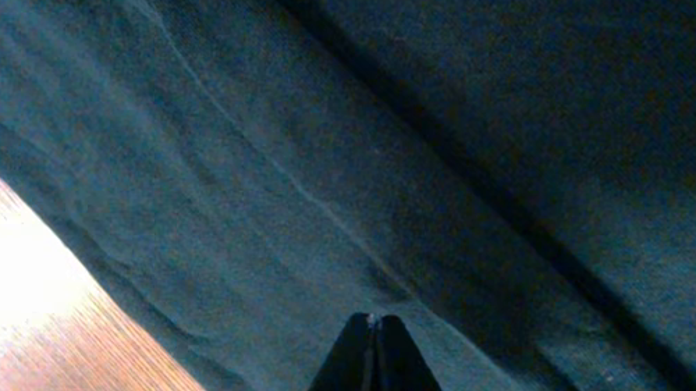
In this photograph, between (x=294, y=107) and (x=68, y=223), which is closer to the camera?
(x=294, y=107)

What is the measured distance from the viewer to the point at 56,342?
0.180m

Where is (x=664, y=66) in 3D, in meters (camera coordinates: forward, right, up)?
(0.074, 0.055, 0.022)

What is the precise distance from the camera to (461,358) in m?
0.106

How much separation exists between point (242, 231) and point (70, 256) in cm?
8.1

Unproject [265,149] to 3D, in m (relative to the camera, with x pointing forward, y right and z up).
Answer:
(0.108, -0.019, 0.011)

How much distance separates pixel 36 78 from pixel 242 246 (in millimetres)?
78

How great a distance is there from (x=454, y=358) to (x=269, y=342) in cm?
5.1

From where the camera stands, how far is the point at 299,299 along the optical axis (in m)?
0.119

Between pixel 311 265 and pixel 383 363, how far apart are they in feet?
0.150

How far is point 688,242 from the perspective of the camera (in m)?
0.080

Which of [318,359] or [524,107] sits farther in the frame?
[318,359]

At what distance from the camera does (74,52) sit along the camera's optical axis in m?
0.121

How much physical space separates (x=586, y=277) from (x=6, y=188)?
18.5 cm

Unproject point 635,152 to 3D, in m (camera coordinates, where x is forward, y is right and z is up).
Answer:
(0.080, 0.053, 0.008)

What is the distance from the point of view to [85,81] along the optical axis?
0.124 m

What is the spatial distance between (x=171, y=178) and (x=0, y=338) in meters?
0.135

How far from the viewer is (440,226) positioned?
97 mm

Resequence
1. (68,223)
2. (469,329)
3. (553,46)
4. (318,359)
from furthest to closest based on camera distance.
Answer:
(68,223) → (318,359) → (469,329) → (553,46)

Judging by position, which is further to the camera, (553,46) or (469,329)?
(469,329)

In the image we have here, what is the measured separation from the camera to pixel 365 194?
3.98 inches

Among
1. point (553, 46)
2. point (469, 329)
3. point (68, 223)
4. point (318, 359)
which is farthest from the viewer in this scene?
point (68, 223)

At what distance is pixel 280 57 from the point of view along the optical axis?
0.100m
